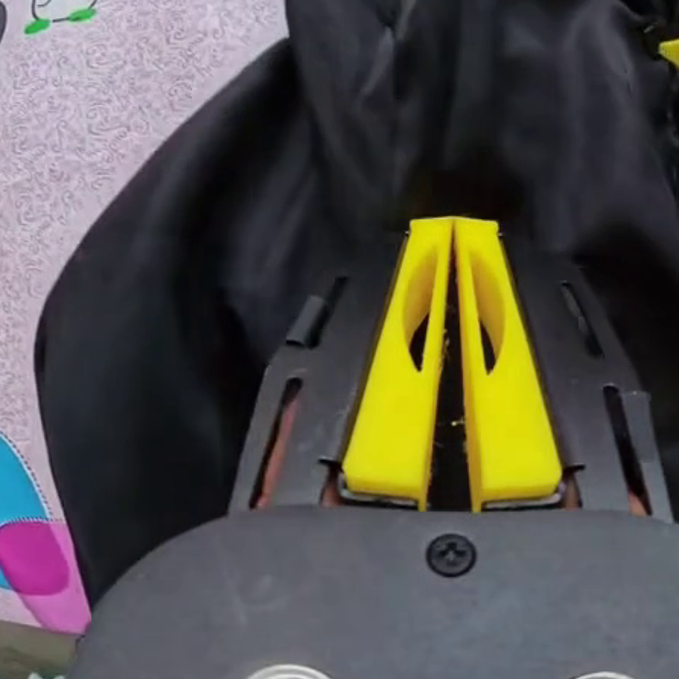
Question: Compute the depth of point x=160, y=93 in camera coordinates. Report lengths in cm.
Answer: 20.2 cm

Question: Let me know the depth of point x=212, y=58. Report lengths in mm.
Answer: 199 mm

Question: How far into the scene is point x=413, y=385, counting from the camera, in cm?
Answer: 8.0 cm

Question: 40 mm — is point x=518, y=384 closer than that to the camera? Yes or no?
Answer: no

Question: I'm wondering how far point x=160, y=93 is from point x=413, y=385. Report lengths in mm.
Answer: 216 mm

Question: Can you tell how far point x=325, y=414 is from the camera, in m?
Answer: 0.077 m

